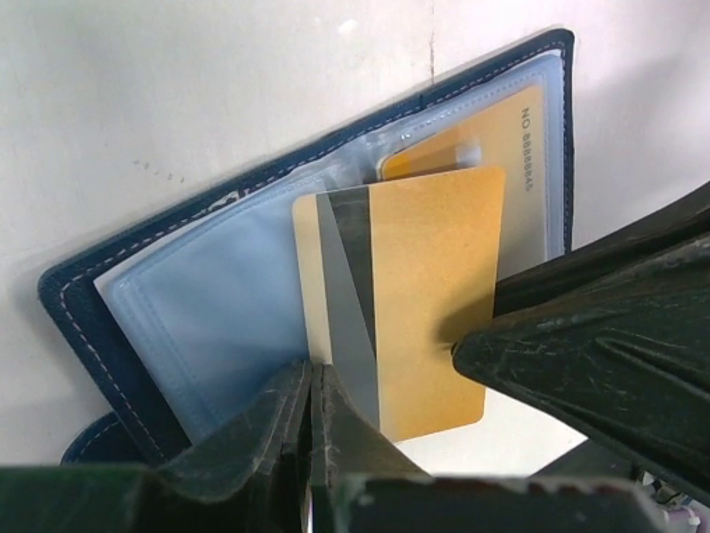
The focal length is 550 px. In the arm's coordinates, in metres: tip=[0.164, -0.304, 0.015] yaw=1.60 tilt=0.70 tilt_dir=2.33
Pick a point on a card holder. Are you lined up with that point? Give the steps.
Card holder: at (71, 297)
Spot straight below the gripper: (297, 357)
Gap right in the picture ≈ -0.054 m
Gap up in the picture ≈ 0.033 m
Picture right, in the arm's axes = (cos(yaw), sin(yaw)) = (cos(1.60), sin(1.60)) = (-0.029, 1.000)
Picture up, in the arm's axes = (-sin(yaw), cos(yaw)) = (-1.000, -0.029)
Move = gap right × picture right + gap up × picture up = -0.054 × (-0.029, 1.000) + 0.033 × (-1.000, -0.029) = (-0.031, -0.055) m
New position = tip + move = (0.164, -0.304) + (-0.031, -0.055) = (0.133, -0.359) m
Distance to move = √((-0.031)² + (-0.055)²) = 0.063 m
Lined up (within 0.02 m)? 0.063 ≥ 0.02, so no
